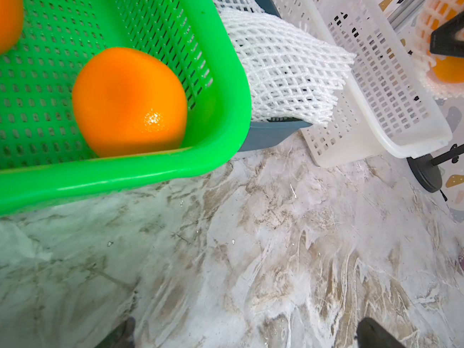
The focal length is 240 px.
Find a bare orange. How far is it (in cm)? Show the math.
Pixel: (129, 100)
Endpoints: (73, 107), (185, 93)
Span in pixels = sqrt((185 - 73)^2 + (107 - 93)^2) = 113 px
Real span: about 7.0 cm
Distance = focal length * real span / span in pixels = 240 * 7.0 / 113 = 14.9 cm
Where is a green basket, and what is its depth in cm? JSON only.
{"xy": [153, 24], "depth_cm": 19.7}
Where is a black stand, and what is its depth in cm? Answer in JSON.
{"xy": [423, 165], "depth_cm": 51.6}
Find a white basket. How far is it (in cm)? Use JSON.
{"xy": [328, 5], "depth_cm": 44.6}
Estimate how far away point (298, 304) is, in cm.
23.7
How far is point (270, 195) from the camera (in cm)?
26.8
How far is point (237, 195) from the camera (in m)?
0.244
